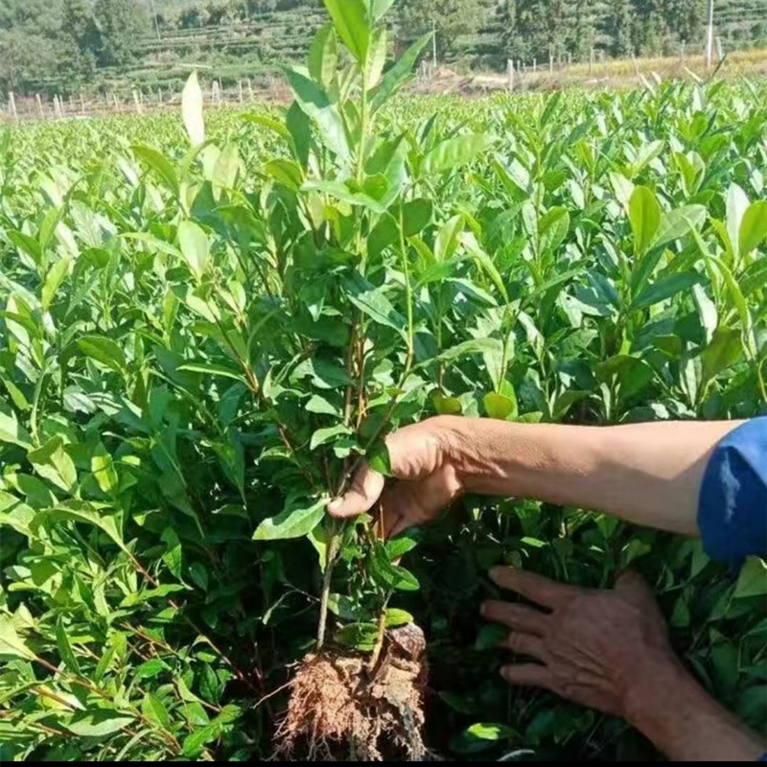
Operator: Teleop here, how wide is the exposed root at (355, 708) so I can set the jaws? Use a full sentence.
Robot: To fit around the exposed root at (355, 708), the fingers should spread 0.13 m.
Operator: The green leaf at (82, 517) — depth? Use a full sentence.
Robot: Seen from the camera, the green leaf at (82, 517) lies at a depth of 1.23 m.
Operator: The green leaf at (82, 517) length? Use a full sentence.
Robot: Measured end to end, the green leaf at (82, 517) is approximately 0.07 m.
